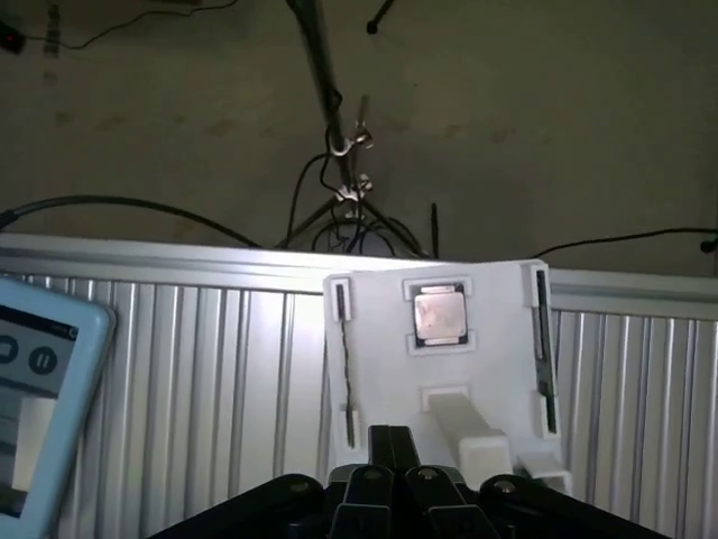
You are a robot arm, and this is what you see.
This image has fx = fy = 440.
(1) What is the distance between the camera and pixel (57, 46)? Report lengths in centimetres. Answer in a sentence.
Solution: From the viewpoint of this photo, pixel (57, 46) is 129.0cm away.
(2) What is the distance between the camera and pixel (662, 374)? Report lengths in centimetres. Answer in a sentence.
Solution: From the viewpoint of this photo, pixel (662, 374) is 39.1cm away.
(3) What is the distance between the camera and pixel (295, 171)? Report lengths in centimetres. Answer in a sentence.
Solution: From the viewpoint of this photo, pixel (295, 171) is 126.0cm away.
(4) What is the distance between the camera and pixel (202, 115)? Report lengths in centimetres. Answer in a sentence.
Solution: From the viewpoint of this photo, pixel (202, 115) is 127.4cm away.
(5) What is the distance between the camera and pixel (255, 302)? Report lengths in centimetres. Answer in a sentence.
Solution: From the viewpoint of this photo, pixel (255, 302) is 39.8cm away.
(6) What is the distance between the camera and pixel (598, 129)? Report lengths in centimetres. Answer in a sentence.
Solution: From the viewpoint of this photo, pixel (598, 129) is 126.8cm away.
